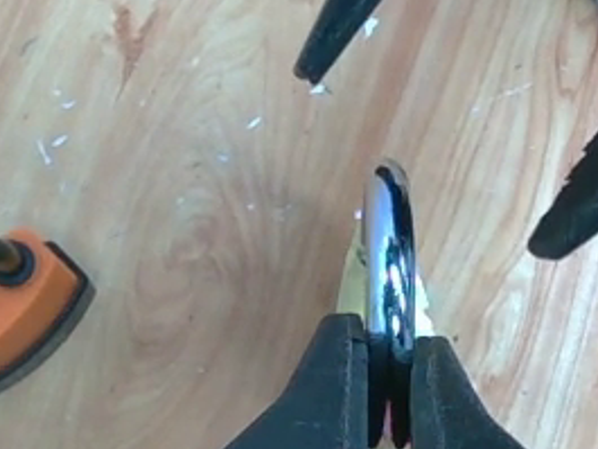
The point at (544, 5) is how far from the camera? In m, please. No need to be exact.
The camera is 0.30 m from the point at (544, 5).
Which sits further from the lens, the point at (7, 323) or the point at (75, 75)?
That's the point at (75, 75).
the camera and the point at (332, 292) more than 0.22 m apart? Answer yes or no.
Yes.
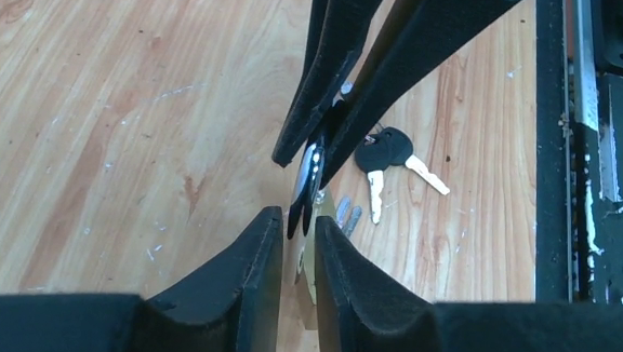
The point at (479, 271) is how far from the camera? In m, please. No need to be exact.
The camera is 0.27 m from the point at (479, 271).
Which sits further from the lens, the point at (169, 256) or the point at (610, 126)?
That's the point at (610, 126).
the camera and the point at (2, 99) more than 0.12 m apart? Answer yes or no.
Yes.
